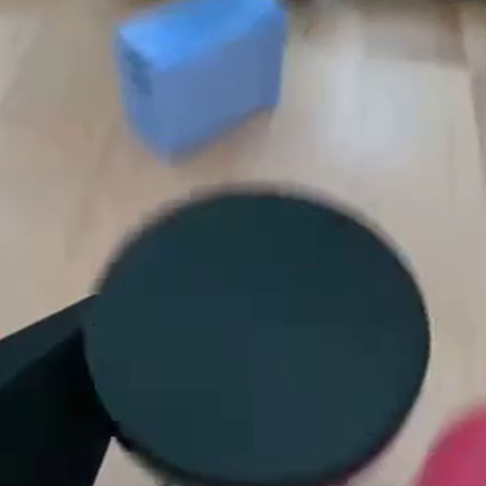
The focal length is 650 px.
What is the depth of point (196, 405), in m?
0.078
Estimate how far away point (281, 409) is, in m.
0.079
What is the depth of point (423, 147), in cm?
25.6
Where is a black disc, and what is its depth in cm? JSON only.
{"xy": [257, 328], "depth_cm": 8.6}
